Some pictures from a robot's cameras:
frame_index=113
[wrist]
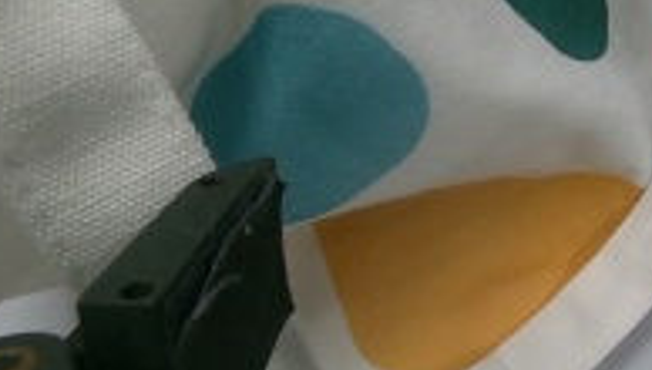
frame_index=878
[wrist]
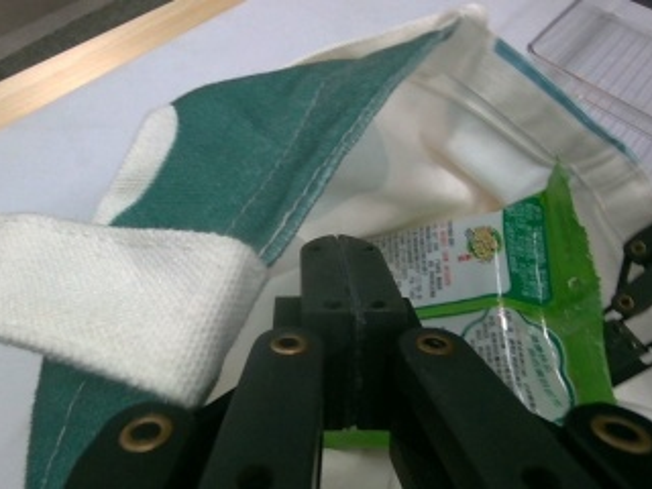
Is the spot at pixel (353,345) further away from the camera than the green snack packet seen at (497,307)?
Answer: Nope.
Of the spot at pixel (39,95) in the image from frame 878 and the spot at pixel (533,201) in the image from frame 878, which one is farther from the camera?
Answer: spot at pixel (39,95) in the image from frame 878
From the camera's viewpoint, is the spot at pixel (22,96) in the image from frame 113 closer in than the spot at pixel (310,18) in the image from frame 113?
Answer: Yep.
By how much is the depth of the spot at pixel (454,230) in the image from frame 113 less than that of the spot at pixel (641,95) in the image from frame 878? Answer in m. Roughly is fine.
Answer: 0.16
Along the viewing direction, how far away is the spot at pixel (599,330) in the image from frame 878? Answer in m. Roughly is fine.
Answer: 0.16
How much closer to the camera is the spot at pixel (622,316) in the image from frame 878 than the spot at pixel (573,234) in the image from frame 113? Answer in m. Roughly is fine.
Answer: 0.04
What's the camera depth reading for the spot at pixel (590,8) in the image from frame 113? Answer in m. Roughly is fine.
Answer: 0.21
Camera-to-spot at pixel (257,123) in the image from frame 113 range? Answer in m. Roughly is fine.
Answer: 0.17
